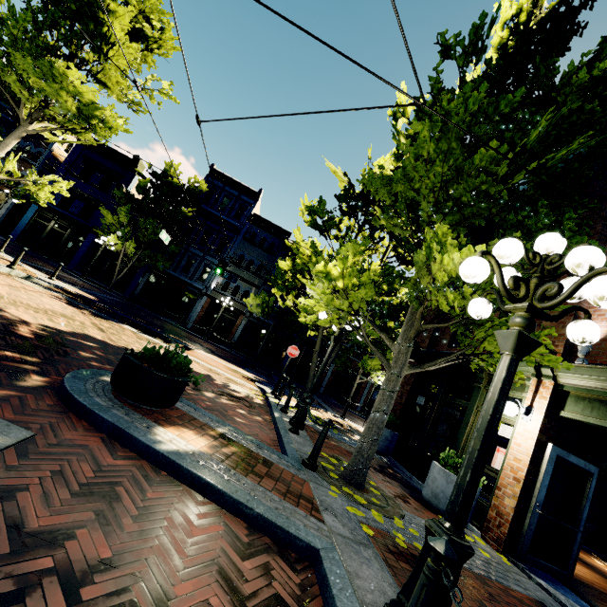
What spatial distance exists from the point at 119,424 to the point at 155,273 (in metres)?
24.3

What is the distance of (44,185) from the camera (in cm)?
1077

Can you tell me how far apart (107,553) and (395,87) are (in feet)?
16.9

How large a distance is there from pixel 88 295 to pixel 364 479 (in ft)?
52.6

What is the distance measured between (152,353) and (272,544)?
297cm

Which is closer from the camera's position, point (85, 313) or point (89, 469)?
point (89, 469)

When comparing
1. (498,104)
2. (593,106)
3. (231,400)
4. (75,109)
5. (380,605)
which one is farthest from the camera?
(75,109)

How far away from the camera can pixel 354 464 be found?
5500 mm

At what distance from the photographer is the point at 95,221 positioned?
86.7 feet

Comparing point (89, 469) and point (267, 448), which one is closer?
point (89, 469)

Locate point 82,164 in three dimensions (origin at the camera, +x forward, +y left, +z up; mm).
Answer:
(26734, 19424, 12239)

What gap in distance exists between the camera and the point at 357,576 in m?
2.84

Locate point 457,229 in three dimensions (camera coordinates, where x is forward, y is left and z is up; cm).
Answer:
(527, -268, 129)

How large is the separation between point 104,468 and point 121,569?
3.76 ft

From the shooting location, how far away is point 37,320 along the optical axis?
6.59m

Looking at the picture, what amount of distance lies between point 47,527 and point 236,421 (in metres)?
4.53

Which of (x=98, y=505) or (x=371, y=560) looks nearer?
(x=98, y=505)

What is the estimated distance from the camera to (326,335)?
12367mm

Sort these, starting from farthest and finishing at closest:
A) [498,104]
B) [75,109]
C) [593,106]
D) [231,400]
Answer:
[75,109], [231,400], [498,104], [593,106]

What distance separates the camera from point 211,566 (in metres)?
2.33

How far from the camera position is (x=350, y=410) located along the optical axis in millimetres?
23719

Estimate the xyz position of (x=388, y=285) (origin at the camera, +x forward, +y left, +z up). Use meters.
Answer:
(11.16, -3.12, 0.68)

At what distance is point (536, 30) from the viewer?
606cm
